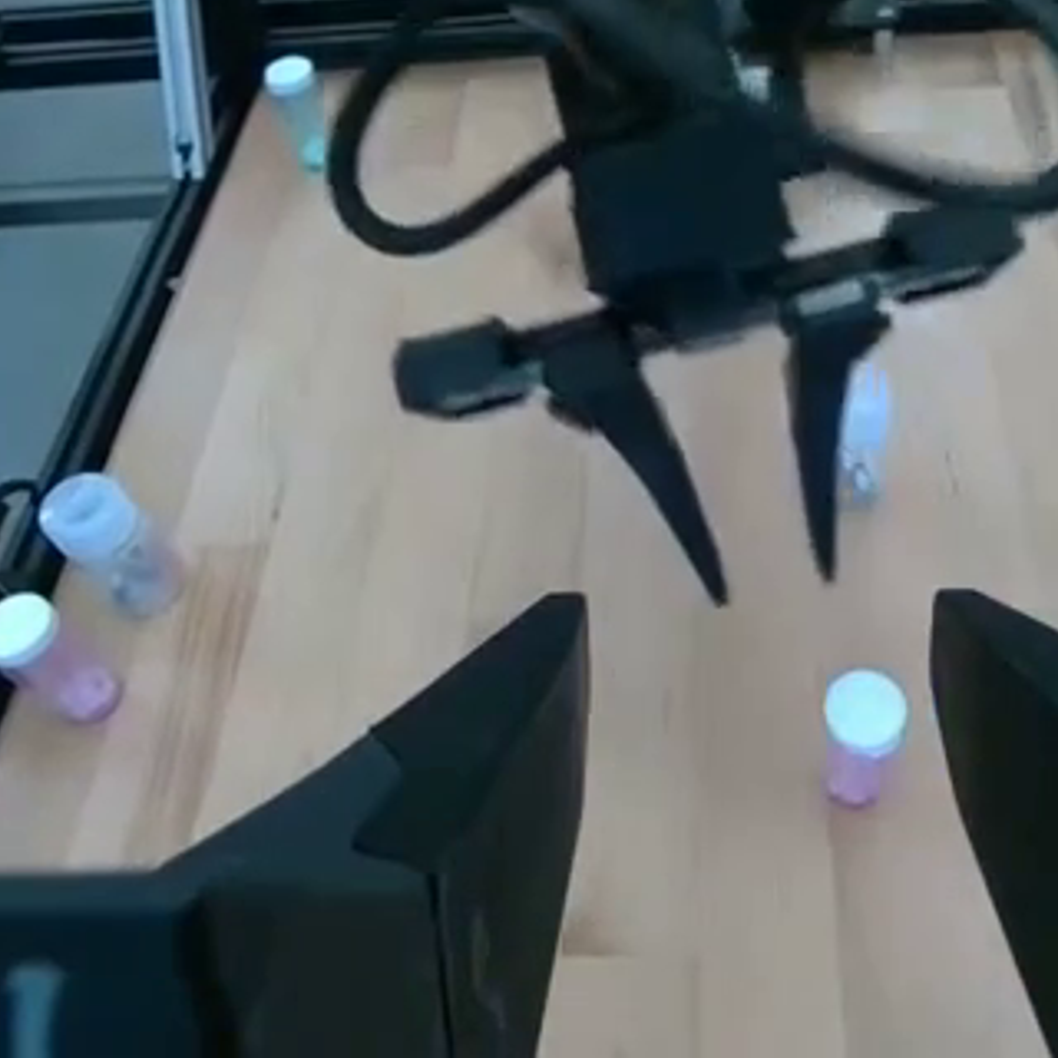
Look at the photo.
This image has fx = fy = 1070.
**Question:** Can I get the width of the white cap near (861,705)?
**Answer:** Approx. 2.6 cm

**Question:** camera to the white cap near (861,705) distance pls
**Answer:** Approx. 34.3 cm

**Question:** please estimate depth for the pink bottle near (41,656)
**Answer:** Approx. 39.0 cm

